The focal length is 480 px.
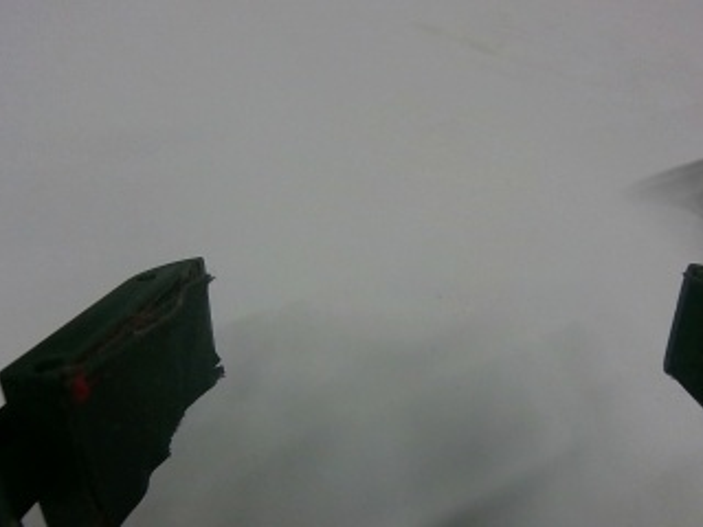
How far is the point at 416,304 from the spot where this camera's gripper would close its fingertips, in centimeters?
3.8

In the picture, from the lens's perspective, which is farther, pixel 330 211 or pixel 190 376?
pixel 330 211

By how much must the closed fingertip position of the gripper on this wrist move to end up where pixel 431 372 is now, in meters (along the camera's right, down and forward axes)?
(0.003, 0.023, 0.022)

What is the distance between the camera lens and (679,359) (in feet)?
0.273

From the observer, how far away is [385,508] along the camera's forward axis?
11.0 cm

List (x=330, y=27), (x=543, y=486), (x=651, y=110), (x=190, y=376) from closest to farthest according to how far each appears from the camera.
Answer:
(x=190, y=376) < (x=543, y=486) < (x=651, y=110) < (x=330, y=27)

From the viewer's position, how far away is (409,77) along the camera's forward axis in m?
0.245

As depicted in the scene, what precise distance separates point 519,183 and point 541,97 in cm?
7.8

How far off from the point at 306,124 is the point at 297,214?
0.057 m

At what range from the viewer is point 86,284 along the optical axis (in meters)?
0.147

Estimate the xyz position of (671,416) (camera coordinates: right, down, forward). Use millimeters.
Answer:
(92, 44, 128)

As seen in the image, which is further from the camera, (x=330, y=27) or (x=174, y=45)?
(x=330, y=27)

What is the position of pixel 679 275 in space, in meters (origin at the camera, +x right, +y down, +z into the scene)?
(0.121, 0.004, 0.164)

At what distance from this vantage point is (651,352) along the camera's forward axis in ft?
0.464

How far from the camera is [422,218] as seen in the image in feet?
0.576

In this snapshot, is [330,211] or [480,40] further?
[480,40]

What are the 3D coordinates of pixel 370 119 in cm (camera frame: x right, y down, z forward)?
(0.9, -6.5, 21.6)

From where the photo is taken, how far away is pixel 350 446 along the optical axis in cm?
11.9

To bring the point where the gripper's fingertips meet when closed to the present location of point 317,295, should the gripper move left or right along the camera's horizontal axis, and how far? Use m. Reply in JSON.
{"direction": "left", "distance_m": 0.030}

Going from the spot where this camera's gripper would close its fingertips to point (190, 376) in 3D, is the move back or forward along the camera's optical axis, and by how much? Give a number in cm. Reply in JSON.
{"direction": "back", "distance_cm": 3.1}

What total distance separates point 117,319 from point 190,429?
6.3cm

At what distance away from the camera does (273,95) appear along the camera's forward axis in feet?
0.733

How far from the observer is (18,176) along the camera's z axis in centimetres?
17.6

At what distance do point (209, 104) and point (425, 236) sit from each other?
0.380 feet

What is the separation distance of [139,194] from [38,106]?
0.072 meters

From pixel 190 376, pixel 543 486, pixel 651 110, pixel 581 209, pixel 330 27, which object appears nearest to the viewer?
pixel 190 376

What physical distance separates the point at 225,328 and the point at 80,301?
0.042 m
